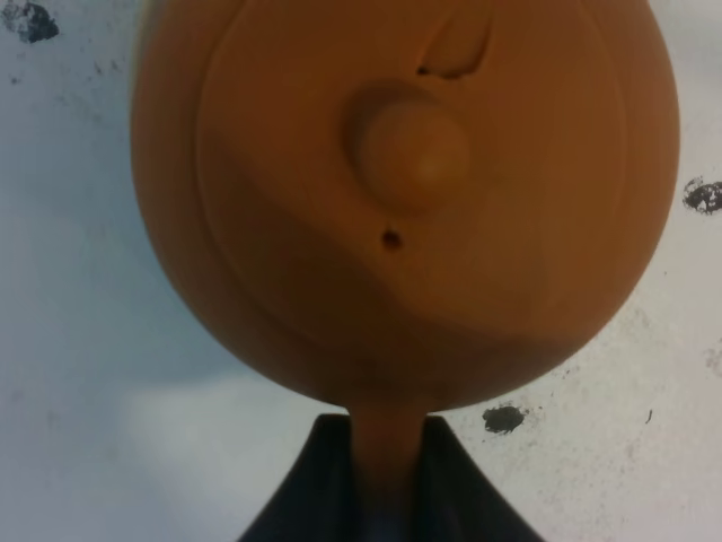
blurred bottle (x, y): no blurred bottle in this image
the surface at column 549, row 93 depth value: 3.7 inches
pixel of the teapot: column 405, row 191
